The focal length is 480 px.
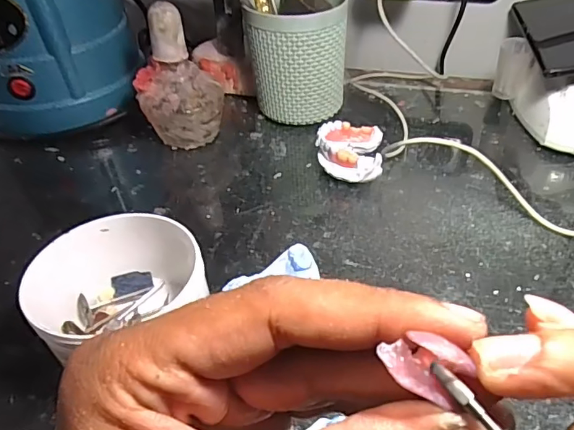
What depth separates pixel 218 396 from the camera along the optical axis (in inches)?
4.64

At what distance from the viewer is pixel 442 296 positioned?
320 mm

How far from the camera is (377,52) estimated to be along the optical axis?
23.18 inches

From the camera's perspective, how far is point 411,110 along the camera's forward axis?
507 mm

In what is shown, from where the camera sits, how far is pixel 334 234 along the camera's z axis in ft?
1.223

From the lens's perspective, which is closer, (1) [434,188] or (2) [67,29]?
(1) [434,188]

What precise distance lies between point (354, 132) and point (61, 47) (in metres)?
0.266

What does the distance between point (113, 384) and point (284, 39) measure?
37.5 centimetres

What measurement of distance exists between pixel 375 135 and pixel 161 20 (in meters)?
0.200

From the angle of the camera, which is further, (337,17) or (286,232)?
(337,17)

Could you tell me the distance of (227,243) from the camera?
14.73 inches

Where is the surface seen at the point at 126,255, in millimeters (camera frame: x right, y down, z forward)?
(-98, 26, 314)

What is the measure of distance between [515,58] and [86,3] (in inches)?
15.68

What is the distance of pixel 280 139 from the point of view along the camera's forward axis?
0.483 m

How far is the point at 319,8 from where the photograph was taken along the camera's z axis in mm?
420

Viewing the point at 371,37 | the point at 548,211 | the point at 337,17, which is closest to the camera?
the point at 548,211

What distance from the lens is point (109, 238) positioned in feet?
1.023

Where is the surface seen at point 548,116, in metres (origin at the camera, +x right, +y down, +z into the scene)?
(0.239, -0.090, 0.425)

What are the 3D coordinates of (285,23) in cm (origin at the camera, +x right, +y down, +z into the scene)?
(0.1, -16.1, 42.3)

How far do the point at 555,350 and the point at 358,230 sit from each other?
28.1cm

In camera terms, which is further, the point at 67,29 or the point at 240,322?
the point at 67,29

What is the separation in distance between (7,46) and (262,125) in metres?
0.229

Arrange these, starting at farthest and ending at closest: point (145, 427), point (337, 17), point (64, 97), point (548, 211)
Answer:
point (64, 97), point (337, 17), point (548, 211), point (145, 427)
